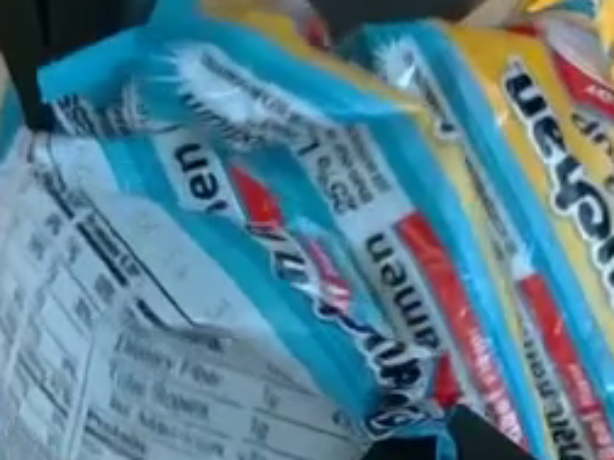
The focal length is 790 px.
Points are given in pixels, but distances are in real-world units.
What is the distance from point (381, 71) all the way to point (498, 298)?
41 millimetres

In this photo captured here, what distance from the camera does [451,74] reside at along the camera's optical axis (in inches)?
5.01

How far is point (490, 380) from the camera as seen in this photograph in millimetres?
107

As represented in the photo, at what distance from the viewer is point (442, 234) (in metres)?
0.108

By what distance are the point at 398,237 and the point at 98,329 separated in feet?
0.149

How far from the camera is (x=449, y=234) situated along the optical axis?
10.8 centimetres

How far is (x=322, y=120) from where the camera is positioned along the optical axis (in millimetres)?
112

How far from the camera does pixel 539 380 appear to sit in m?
0.116

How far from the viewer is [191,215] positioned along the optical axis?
110mm

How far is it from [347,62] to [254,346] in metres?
0.044

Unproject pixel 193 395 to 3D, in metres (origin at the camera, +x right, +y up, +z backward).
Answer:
(-0.016, -0.023, -0.110)

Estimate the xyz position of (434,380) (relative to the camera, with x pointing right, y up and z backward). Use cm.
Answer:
(1.7, -2.0, -10.4)

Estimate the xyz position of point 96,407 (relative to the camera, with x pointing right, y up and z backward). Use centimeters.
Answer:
(-3.1, -2.6, -11.7)

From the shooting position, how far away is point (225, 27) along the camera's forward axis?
114 mm

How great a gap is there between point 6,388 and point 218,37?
0.065m

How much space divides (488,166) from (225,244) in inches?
1.71

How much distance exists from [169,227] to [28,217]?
0.025 meters

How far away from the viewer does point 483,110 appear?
0.415 feet
